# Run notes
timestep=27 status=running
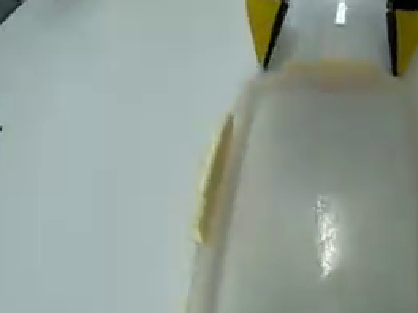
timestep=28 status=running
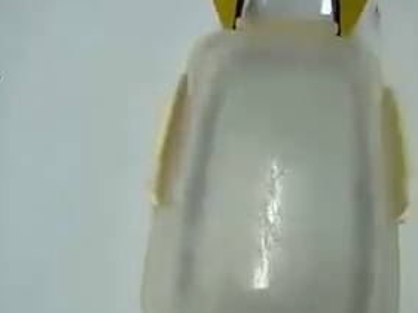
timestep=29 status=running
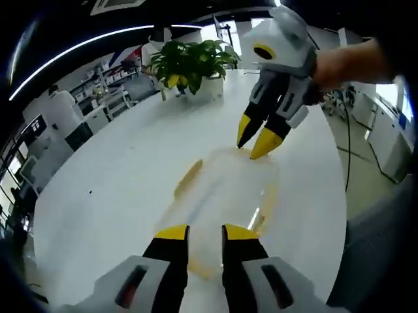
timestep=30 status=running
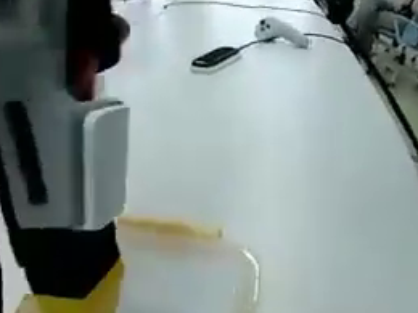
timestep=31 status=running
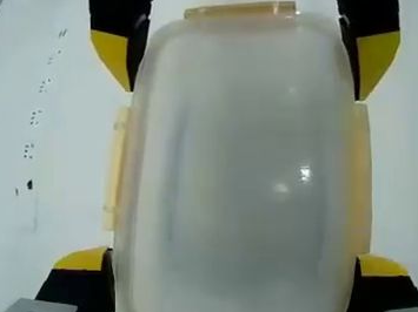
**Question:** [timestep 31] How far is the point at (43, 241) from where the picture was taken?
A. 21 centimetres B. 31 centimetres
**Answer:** A.

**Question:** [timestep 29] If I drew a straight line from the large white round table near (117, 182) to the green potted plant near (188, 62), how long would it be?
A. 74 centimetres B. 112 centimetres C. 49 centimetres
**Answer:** C.

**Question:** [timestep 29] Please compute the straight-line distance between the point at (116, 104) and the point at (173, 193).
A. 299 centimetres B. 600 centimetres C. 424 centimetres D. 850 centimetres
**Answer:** A.

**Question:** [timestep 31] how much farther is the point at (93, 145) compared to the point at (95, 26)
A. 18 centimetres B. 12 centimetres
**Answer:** B.

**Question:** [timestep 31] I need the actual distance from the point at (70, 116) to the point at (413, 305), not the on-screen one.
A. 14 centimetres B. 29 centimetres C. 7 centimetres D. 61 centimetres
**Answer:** B.

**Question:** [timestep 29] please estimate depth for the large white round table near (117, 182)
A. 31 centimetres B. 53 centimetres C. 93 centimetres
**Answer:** A.

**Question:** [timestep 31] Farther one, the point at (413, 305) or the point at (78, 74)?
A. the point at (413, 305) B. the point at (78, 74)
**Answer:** B.

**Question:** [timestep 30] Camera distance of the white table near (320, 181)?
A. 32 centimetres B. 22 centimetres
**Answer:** A.

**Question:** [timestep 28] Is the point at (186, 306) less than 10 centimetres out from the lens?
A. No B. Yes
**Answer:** A.

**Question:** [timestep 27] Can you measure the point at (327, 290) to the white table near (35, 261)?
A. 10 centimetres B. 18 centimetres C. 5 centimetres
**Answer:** B.

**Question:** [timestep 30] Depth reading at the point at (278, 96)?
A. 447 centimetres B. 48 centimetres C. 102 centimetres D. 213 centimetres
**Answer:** B.

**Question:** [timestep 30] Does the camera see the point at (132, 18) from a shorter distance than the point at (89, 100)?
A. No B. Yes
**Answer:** A.

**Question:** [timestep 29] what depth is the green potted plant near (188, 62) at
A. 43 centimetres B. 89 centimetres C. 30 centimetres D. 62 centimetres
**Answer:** A.

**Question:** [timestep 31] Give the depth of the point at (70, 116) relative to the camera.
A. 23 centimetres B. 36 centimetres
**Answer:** A.

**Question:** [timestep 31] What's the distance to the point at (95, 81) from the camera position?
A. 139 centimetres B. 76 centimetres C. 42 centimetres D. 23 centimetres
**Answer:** D.

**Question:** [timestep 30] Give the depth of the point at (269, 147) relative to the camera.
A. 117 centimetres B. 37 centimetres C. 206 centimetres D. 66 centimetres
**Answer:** B.

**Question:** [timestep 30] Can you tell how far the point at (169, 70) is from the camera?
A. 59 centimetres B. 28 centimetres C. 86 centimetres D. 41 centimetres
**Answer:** A.

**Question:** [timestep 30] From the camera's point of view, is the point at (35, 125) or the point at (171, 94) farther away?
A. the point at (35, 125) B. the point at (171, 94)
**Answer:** B.

